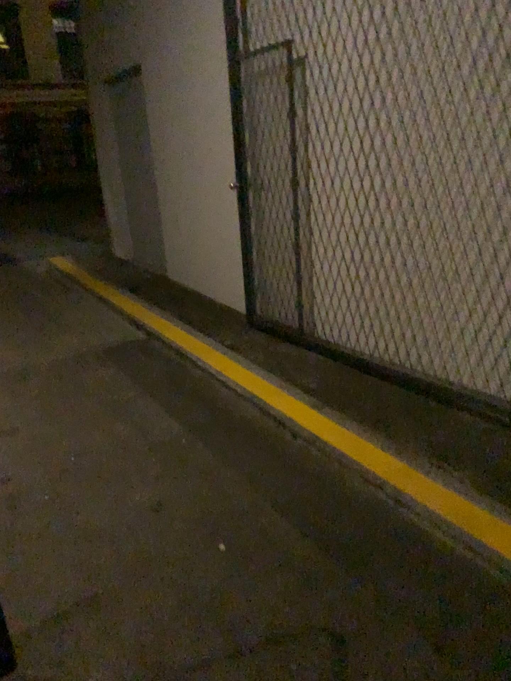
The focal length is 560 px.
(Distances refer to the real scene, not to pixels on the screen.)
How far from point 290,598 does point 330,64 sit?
2765 mm

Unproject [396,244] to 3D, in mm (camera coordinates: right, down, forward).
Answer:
(775, -481, 3062)

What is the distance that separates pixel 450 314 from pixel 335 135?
1.25 metres

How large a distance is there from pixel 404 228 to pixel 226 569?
1925 mm

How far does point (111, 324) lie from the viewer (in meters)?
4.79

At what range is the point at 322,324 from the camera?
3.74m

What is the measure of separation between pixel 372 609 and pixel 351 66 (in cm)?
266

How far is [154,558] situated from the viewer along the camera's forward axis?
211 cm

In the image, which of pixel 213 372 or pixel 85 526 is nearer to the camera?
pixel 85 526

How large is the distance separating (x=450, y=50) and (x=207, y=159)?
256 centimetres

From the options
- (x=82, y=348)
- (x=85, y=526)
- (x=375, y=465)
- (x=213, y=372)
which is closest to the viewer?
(x=85, y=526)

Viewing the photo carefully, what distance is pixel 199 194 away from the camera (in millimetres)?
4984

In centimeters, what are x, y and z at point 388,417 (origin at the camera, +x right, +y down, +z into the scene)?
(70, 44, 292)

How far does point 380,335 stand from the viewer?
3.32 m

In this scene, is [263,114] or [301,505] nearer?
[301,505]

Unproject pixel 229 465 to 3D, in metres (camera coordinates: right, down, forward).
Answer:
(-0.12, 0.63, 2.68)

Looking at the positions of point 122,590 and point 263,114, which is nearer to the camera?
point 122,590

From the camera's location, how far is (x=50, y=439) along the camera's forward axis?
3043mm

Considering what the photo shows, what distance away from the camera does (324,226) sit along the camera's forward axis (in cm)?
354

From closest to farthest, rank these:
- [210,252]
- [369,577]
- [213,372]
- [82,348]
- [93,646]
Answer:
[93,646] < [369,577] < [213,372] < [82,348] < [210,252]

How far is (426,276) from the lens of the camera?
293 cm

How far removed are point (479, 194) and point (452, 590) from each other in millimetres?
1669

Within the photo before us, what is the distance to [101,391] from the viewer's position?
360 cm
